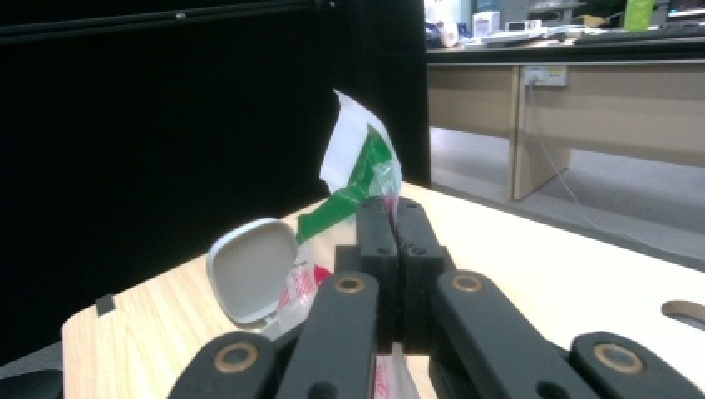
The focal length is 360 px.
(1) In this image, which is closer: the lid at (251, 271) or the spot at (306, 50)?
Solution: the lid at (251, 271)
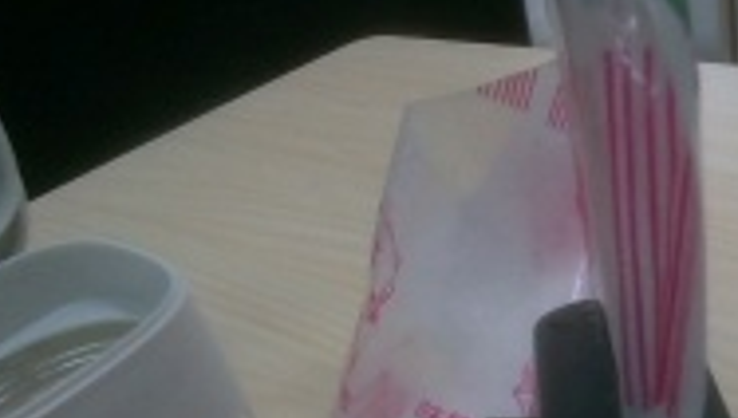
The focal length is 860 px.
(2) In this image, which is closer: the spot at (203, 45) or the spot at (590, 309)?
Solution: the spot at (590, 309)
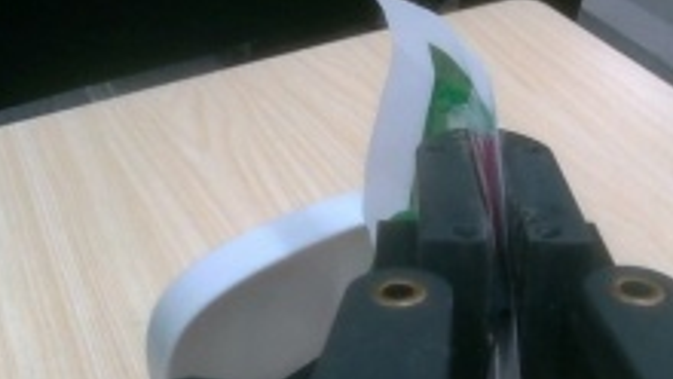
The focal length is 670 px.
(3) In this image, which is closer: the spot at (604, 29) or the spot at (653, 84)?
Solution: the spot at (653, 84)
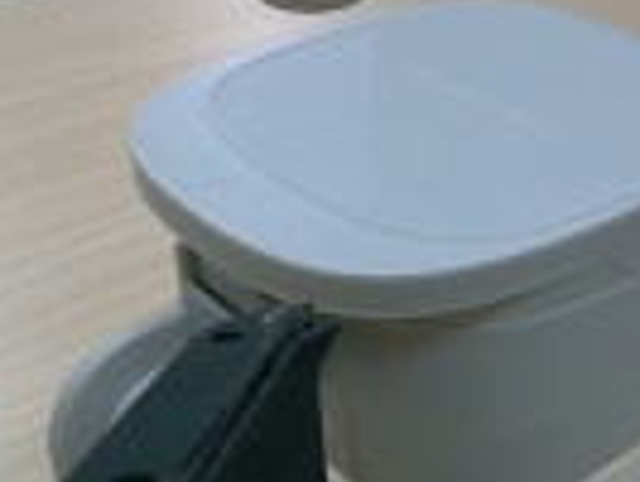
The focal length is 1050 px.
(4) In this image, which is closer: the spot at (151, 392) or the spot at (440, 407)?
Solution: the spot at (151, 392)
